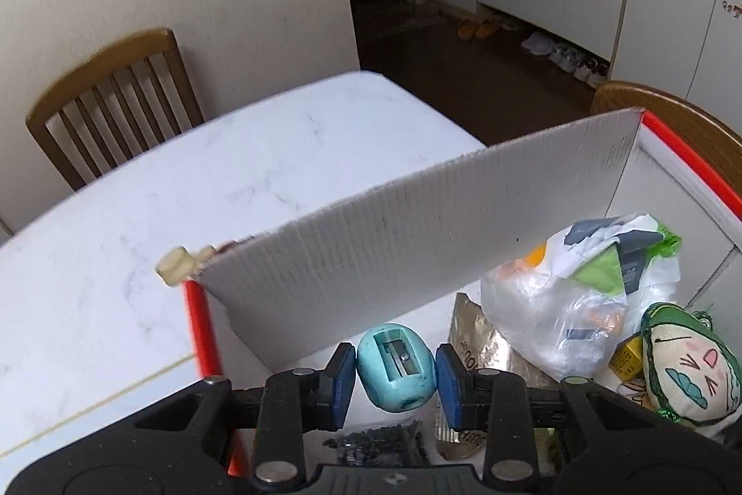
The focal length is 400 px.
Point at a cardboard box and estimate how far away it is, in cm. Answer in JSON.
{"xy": [410, 242], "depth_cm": 21.5}
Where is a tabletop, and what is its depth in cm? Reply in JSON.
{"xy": [196, 178], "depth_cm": 37.5}
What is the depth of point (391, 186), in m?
0.182
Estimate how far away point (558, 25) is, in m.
1.728
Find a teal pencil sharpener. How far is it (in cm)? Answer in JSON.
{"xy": [395, 371], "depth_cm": 14.1}
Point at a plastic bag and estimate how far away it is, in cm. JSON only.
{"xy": [577, 296], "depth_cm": 17.5}
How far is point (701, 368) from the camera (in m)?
0.144
